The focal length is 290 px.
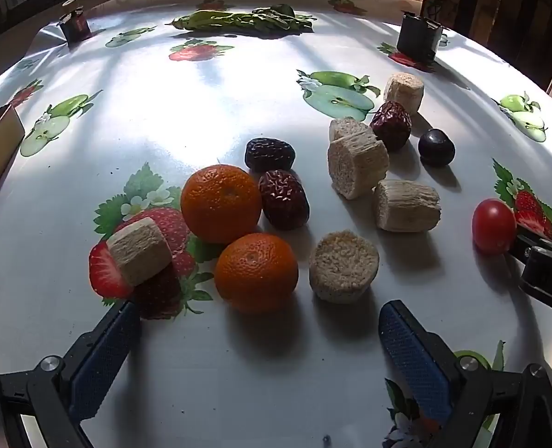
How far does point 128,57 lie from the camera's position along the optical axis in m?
0.28

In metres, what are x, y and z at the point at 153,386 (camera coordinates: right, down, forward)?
(-0.048, 0.065, 0.092)

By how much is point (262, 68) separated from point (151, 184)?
0.17 meters

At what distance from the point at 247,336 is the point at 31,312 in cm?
11.4

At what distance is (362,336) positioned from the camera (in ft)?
0.36

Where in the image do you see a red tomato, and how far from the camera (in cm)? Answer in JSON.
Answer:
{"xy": [493, 227], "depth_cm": 11.8}

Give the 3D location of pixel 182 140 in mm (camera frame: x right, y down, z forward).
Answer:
(-61, -55, 175)

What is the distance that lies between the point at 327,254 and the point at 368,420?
7.1 cm

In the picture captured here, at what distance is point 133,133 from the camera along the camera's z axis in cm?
17.9

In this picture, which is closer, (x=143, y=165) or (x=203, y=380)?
(x=203, y=380)

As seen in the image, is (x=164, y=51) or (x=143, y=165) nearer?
(x=143, y=165)

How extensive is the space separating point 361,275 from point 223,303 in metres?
0.06

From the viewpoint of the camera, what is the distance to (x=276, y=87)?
21.9 centimetres

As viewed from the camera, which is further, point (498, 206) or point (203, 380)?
point (498, 206)

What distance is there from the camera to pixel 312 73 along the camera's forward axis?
24.0cm

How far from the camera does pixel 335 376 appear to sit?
9.9cm

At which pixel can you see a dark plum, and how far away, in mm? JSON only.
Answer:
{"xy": [436, 147], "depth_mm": 161}

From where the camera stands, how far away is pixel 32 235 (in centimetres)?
12.7

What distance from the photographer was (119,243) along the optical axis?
0.335 ft
